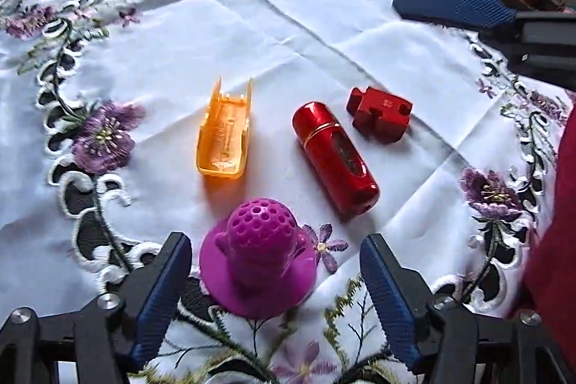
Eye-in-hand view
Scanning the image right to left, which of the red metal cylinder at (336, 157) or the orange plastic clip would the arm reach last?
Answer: The orange plastic clip.
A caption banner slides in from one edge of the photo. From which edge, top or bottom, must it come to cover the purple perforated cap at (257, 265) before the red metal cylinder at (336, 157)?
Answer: Bottom.
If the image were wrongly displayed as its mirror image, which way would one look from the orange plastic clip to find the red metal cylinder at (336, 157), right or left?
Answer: Left.
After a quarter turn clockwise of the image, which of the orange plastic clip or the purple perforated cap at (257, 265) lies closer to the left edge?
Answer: The purple perforated cap.
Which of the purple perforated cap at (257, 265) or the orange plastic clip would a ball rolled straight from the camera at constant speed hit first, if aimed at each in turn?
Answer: The purple perforated cap.
